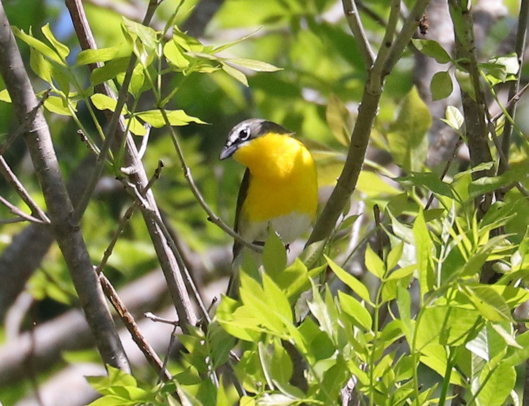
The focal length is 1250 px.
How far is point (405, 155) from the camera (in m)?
0.93
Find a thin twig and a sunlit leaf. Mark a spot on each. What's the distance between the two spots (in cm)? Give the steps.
Thin twig: at (199, 194), depth ≈ 92.3 cm
Sunlit leaf: at (410, 133), depth ≈ 93.6 cm
Difference in the image plane ≈ 16.4 cm
Depth difference = 93.6 − 92.3 = 1.3 cm
Total distance = √(difference in the image plane² + depth difference²) = √(16.4² + 1.3²) = 16.5 cm
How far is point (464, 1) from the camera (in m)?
0.91
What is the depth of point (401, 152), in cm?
93.2
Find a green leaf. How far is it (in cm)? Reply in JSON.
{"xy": [424, 254], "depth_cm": 73.2}
